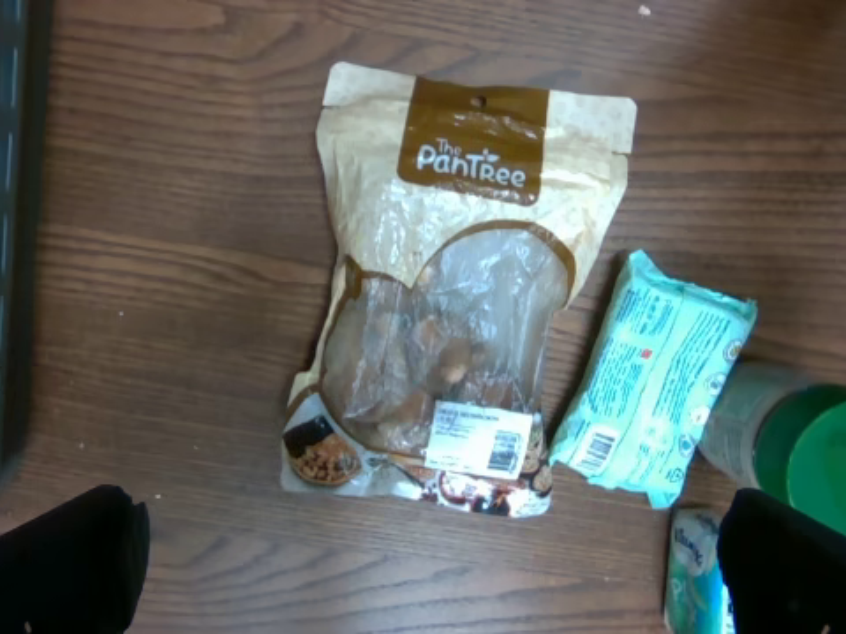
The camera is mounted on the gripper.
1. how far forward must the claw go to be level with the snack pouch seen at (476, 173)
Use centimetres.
Roughly 21.0 centimetres.
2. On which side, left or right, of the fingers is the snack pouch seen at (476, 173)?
Right.
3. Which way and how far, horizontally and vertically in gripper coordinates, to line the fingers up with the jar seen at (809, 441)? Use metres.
Right by 0.169 metres; down by 0.081 metres.
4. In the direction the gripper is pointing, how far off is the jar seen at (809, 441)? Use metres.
Roughly 0.124 metres.
